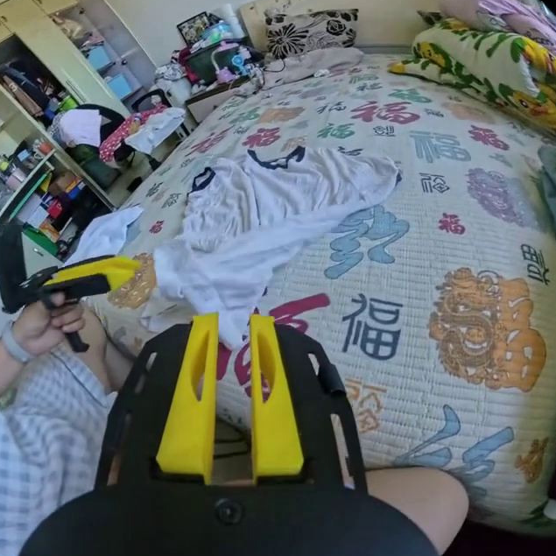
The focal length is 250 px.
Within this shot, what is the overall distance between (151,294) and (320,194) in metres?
0.391

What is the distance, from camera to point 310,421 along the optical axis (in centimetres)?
6.6

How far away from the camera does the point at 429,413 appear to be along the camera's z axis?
222 millimetres

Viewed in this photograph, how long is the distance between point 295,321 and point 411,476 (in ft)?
0.789

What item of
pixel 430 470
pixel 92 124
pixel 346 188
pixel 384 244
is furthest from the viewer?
pixel 92 124

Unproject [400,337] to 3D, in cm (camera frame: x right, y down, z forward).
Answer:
(15.3, 6.7, 28.3)

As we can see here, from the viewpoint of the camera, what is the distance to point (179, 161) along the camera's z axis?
867 mm

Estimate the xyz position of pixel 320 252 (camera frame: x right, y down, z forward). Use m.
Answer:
(0.068, -0.040, 0.392)

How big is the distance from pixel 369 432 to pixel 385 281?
19.6cm

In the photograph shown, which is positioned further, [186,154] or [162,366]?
[186,154]

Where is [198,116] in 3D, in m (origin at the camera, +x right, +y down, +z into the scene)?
(-0.565, -1.315, 1.709)

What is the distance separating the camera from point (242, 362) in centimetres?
32.3

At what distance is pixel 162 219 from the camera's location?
0.622 metres

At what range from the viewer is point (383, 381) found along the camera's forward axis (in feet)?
0.849

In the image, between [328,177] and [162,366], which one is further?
[328,177]

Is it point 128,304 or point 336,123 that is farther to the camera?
point 336,123

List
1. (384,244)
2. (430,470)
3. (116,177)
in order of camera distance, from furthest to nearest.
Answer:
1. (116,177)
2. (384,244)
3. (430,470)

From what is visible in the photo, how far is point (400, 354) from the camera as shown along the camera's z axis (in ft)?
0.891

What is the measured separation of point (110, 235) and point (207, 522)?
819mm

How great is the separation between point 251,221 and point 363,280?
0.813 ft

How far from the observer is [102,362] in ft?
1.348

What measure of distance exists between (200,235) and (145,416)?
1.621 feet

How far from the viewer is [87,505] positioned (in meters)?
0.027
